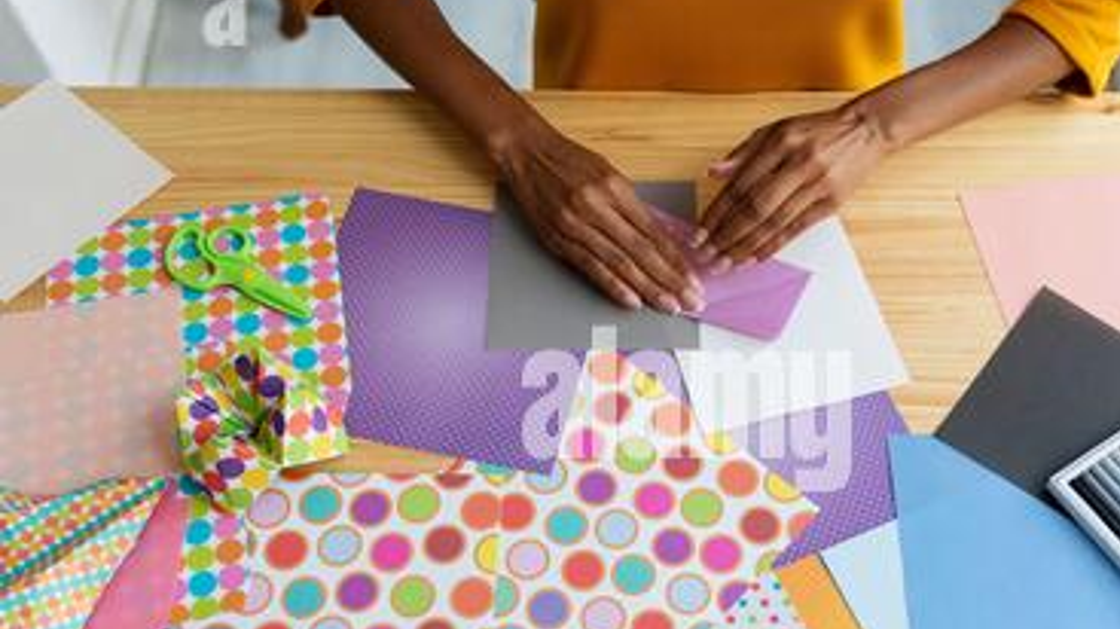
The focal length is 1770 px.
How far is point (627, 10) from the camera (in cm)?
149.4
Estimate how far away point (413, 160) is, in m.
1.399
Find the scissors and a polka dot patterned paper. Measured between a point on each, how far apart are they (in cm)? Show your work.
Scissors: pixel (227, 267), depth ~ 131.7 cm
Polka dot patterned paper: pixel (636, 545), depth ~ 123.5 cm
Gap across the image ~ 36.7 cm
Depth gap = 131.7 - 123.5 = 8.2 cm
Distance = sqrt(gap across the image**2 + depth gap**2) = sqrt(36.7**2 + 8.2**2) = 37.6 cm
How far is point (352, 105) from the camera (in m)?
1.418
